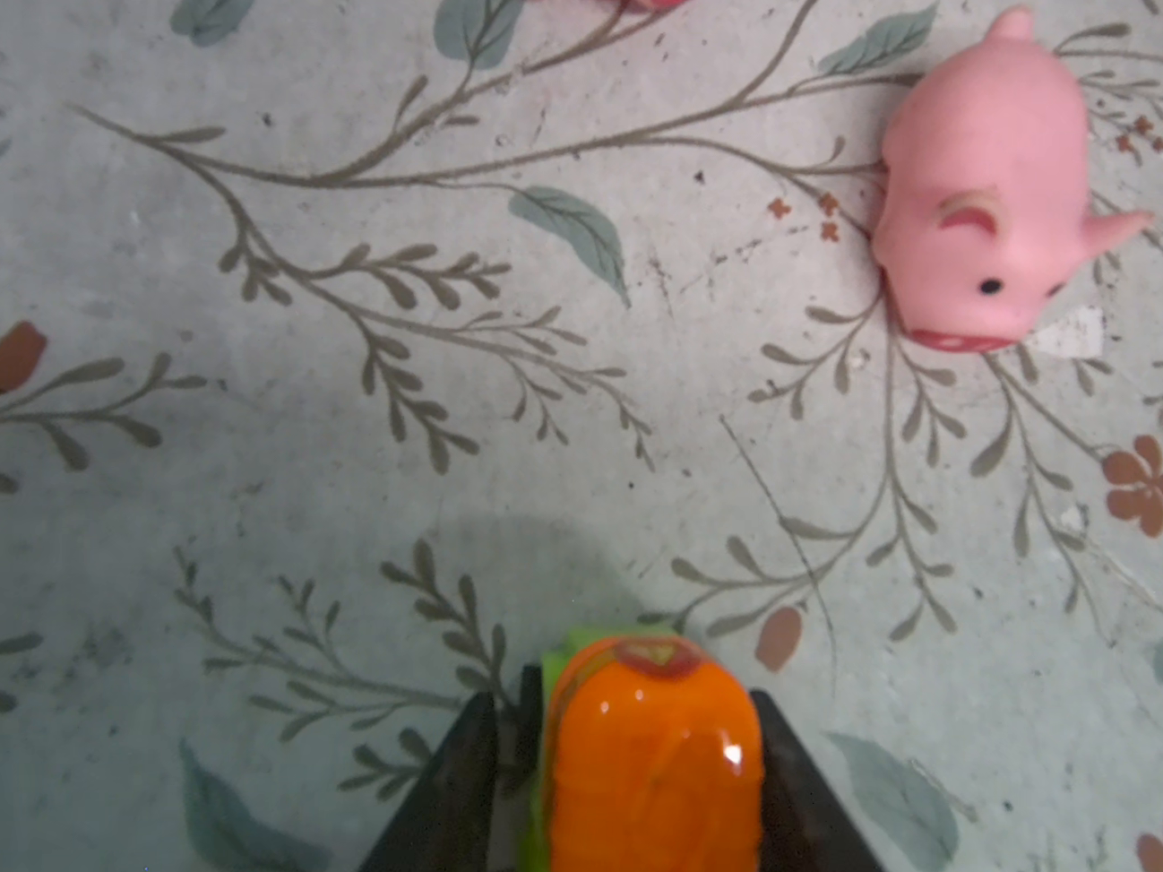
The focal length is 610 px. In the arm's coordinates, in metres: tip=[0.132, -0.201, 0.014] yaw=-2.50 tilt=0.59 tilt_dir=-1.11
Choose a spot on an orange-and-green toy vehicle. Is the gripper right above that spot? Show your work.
Orange-and-green toy vehicle: at (684, 815)
Spot straight below the gripper: (612, 733)
Gap right in the image ≈ 0.004 m
Gap up in the image ≈ 0.002 m
Image right, in the arm's axes = (cos(yaw), sin(yaw)) = (cos(-2.50), sin(-2.50)) = (-0.801, -0.598)
Image up, in the arm's axes = (-sin(yaw), cos(yaw)) = (0.598, -0.801)
Move = gap right × image right + gap up × image up = 0.004 × (-0.801, -0.598) + 0.002 × (0.598, -0.801) = (-0.002, -0.004) m
Target = tip + move = (0.132, -0.201) + (-0.002, -0.004) = (0.130, -0.205) m
Distance to move = √((-0.002)² + (-0.004)²) = 0.004 m
Lined up (within 0.02 m)? 0.004 < 0.02, so yes
